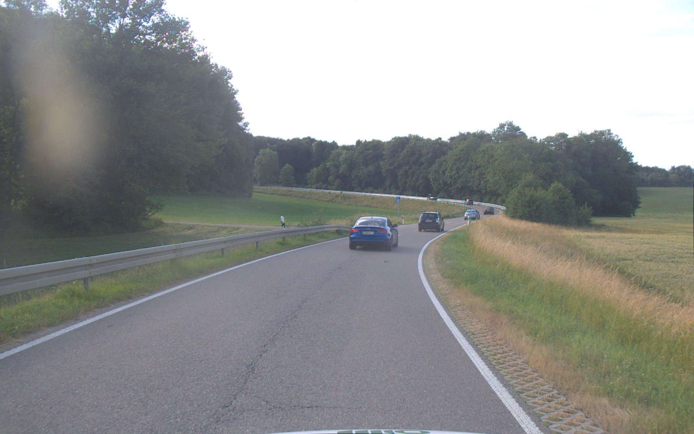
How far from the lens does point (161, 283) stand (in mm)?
11586

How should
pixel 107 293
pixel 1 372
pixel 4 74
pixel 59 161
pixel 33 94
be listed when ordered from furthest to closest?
pixel 33 94 → pixel 59 161 → pixel 4 74 → pixel 107 293 → pixel 1 372

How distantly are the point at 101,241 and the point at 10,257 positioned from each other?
698 centimetres

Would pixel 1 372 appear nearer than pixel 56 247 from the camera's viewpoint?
Yes

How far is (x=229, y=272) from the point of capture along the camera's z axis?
14.3m

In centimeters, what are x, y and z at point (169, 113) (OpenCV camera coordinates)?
(-1382, -718, 4402)

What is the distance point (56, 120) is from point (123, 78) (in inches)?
231

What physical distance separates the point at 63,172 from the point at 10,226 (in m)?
5.26

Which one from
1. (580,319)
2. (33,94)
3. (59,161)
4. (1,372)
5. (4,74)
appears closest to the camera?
(1,372)

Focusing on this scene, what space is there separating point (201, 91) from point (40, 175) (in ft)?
45.9

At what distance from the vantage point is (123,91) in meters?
40.7

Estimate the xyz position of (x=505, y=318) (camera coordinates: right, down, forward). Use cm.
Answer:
(230, 151, 880)

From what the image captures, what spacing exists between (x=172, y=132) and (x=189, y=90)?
3546 millimetres

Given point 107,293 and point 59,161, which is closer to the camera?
point 107,293

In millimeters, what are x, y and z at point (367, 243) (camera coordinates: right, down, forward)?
(589, 1162, 23447)

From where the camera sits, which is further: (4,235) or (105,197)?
(105,197)

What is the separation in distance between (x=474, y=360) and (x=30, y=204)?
1678 inches

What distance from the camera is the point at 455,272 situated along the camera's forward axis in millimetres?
15785

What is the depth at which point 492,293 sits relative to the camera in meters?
11.7

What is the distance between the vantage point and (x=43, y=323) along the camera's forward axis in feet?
24.0

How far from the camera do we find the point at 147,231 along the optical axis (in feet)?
154

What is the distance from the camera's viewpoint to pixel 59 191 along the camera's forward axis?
137 feet

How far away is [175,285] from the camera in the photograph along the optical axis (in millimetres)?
11596
